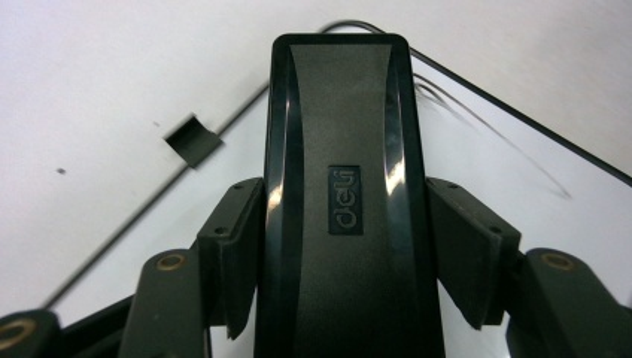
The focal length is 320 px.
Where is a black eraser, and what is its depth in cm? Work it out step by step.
Location: (343, 202)
Edge pixels: (267, 195), (424, 195)
Apparent size = 424 − 267 = 157 px
Real size ≈ 4.1 cm
Depth = focal length × real size / apparent size = 320 × 4.1 / 157 = 8.4 cm
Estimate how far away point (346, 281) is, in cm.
7.7
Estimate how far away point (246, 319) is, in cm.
7.7
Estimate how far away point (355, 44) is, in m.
0.103
